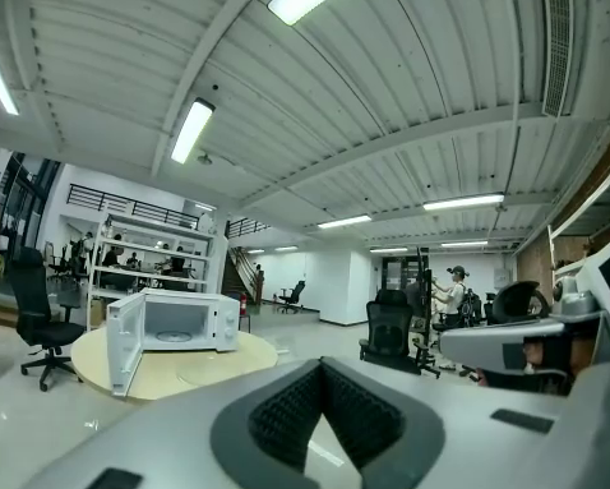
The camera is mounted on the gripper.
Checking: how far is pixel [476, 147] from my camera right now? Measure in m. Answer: 1.8 m
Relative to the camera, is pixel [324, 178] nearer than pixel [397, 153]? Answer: No
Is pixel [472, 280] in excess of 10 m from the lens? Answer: No
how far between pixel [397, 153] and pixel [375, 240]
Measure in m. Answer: 3.7 m
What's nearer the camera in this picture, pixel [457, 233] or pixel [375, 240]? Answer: Pixel [457, 233]
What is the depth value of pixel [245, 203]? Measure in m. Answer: 4.1 m
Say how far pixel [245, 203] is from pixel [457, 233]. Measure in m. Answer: 5.5 m
